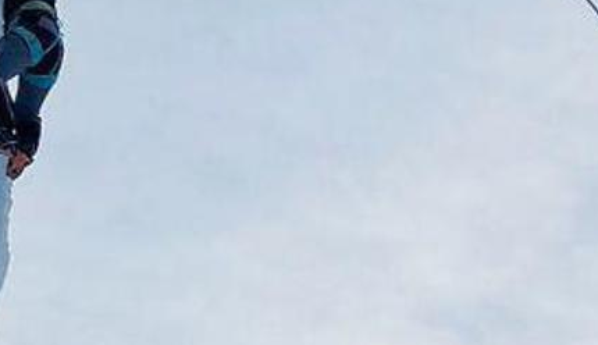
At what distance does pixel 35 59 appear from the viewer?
9.94 m

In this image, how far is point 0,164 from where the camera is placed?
34.7 ft

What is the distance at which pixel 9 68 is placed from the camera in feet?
32.6

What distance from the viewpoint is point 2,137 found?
31.4 ft

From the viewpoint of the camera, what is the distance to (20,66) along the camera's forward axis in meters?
9.94
